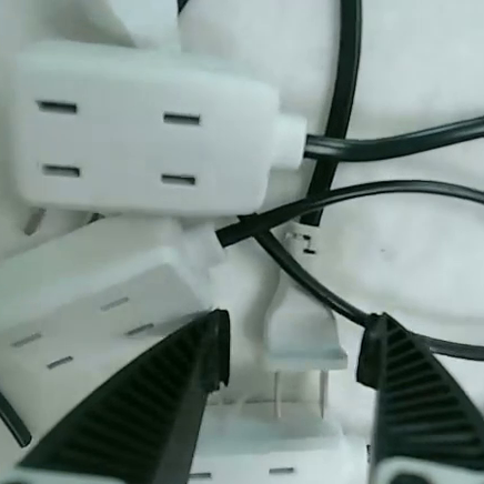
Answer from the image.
Q: Which side of the tilted outlet block at 98,284 would you tap to send it toward the middle of the picture, left or right?
A: left
Q: If the tilted outlet block at 98,284 were pushed to the left in the image, would it end up nearer the photo's centre?
A: no
